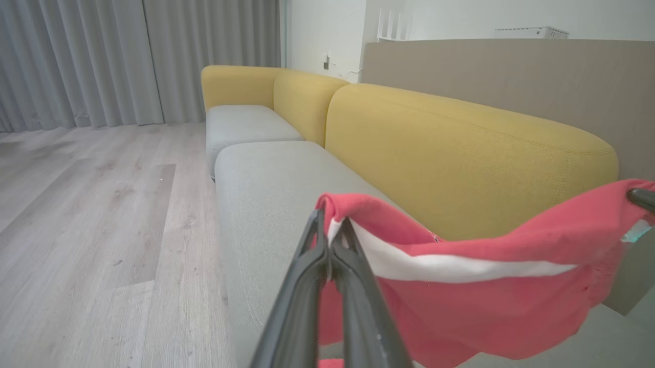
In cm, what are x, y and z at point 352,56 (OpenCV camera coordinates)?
(16.7, -91.8, 163.9)

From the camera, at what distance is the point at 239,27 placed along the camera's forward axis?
2.81 metres

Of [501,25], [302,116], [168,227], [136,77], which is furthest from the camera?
[136,77]

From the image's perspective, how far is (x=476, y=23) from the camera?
111.3 centimetres

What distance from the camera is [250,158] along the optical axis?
1.09 metres

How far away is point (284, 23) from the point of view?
9.156 feet

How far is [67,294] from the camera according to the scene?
827 millimetres

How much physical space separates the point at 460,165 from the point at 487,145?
0.08 meters

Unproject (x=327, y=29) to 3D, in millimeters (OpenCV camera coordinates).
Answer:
(2, -1265, 1886)

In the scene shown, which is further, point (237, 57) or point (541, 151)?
point (237, 57)

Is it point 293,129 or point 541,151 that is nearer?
point 541,151

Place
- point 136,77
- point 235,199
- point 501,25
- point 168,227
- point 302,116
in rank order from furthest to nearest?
point 136,77 > point 302,116 > point 168,227 > point 501,25 > point 235,199

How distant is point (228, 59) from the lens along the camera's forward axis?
2.90 meters

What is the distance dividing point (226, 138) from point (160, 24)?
7.137 ft

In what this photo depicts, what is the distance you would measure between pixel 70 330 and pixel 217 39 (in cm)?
303.2

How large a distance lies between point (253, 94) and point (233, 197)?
5.975ft

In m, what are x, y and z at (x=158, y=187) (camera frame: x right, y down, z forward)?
(-1.055, -0.046, 1.540)

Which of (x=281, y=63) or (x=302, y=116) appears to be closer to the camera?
(x=302, y=116)

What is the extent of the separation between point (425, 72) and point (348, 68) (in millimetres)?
716

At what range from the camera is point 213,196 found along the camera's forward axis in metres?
1.50

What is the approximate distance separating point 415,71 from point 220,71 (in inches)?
69.79

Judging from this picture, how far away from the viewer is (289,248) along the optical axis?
0.60m

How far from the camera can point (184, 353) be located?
27.61 inches
